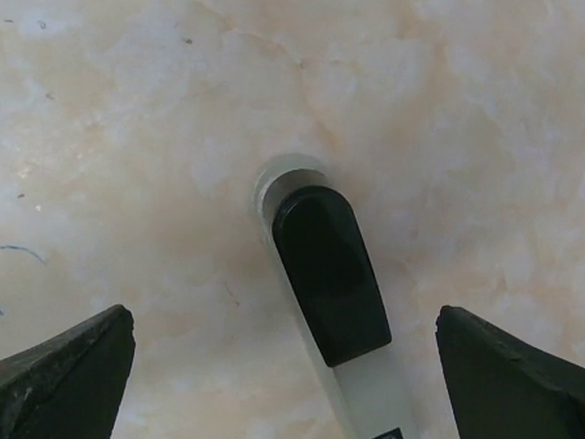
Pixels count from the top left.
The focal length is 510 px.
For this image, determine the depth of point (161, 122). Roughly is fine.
about 0.21 metres

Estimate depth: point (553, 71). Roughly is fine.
about 0.23 metres

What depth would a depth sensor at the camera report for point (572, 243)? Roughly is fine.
about 0.24 metres

